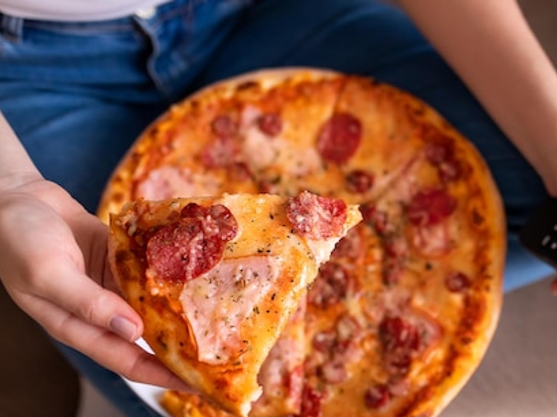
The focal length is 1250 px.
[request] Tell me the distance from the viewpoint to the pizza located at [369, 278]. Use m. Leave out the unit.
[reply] 0.949
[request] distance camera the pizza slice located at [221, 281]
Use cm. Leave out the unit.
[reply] 78.7
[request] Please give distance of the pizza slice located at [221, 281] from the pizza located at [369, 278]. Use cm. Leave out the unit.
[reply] 18.5
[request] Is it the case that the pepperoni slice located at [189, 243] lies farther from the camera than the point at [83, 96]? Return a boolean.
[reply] False
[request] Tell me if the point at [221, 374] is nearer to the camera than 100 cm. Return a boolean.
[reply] True
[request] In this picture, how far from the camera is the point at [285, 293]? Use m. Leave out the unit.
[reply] 0.788
